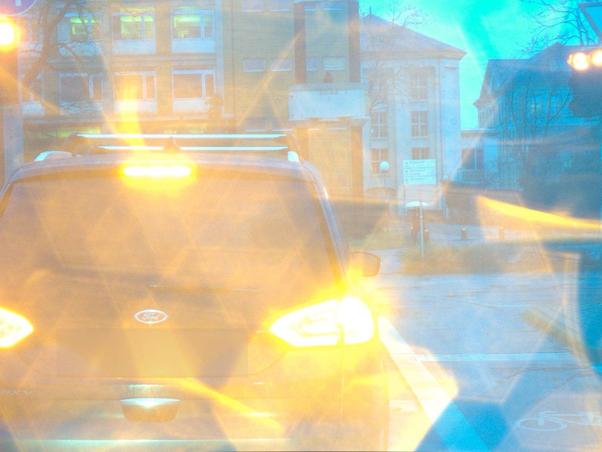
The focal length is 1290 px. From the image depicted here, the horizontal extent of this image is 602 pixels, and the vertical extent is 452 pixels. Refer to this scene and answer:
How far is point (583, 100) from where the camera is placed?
1243cm

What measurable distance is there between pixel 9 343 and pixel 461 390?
824cm

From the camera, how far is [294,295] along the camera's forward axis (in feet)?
15.7

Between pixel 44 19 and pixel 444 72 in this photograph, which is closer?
pixel 44 19

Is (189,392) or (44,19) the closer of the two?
(189,392)

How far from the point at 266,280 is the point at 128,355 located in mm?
585

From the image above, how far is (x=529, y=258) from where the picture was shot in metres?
12.7

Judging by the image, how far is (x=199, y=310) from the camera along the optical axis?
4719 mm

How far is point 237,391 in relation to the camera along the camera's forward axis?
186 inches

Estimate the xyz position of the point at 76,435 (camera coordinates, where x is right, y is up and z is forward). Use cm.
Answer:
(-82, -76, 471)

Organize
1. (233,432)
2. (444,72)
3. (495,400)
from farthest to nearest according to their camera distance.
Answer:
(444,72), (495,400), (233,432)

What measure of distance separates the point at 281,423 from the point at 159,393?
46 centimetres

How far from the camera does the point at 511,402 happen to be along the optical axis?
41.2ft

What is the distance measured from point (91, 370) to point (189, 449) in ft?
1.51

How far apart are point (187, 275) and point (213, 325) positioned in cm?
21

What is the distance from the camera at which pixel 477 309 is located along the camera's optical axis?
495 inches

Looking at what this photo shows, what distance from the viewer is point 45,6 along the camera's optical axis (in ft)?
41.4

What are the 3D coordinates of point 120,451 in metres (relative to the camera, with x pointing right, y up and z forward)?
(-0.65, -0.81, 4.67)

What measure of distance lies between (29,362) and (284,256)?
101 cm

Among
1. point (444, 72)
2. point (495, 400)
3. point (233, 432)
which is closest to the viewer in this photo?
point (233, 432)

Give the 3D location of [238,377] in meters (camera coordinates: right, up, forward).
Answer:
(-0.23, -0.55, 4.70)

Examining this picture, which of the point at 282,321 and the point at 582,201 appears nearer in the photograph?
the point at 282,321

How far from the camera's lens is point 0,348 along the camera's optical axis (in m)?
4.71
